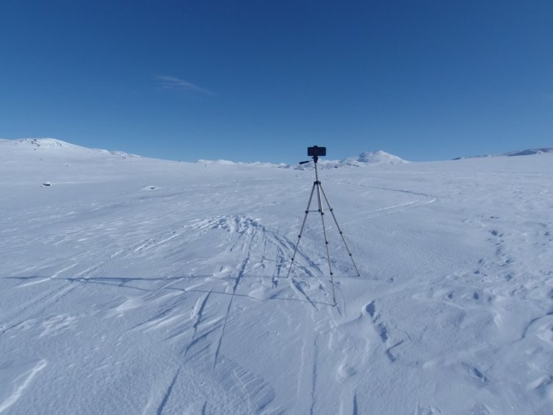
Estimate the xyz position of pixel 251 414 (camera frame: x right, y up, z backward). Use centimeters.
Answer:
(-20, -162, -248)

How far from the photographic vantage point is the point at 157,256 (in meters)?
6.06

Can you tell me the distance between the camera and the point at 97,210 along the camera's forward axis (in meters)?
11.1

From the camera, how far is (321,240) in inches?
265

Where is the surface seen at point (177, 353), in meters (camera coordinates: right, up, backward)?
(-1.01, -1.49, -3.21)

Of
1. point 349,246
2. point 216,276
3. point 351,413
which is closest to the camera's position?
point 351,413

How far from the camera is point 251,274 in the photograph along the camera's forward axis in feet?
16.7

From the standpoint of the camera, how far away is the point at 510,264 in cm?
502

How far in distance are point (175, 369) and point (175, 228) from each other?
18.1ft

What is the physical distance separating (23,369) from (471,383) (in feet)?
13.2

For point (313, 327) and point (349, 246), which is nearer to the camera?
point (313, 327)

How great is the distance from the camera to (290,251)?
20.2ft

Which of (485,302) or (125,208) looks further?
(125,208)

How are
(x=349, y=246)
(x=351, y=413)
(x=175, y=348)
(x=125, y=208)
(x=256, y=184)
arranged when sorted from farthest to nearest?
1. (x=256, y=184)
2. (x=125, y=208)
3. (x=349, y=246)
4. (x=175, y=348)
5. (x=351, y=413)

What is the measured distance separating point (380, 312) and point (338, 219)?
459 cm

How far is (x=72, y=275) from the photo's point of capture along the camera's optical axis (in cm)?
517

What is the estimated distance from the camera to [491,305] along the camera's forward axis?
383 centimetres

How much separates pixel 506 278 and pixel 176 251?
5.45 meters

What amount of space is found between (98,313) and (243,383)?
7.54 ft

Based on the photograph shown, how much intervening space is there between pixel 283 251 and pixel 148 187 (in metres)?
13.1

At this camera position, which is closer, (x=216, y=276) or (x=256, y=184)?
(x=216, y=276)

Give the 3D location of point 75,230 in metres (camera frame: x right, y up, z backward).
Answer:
(-5.27, -0.63, -8.17)

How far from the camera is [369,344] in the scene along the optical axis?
3.24 m
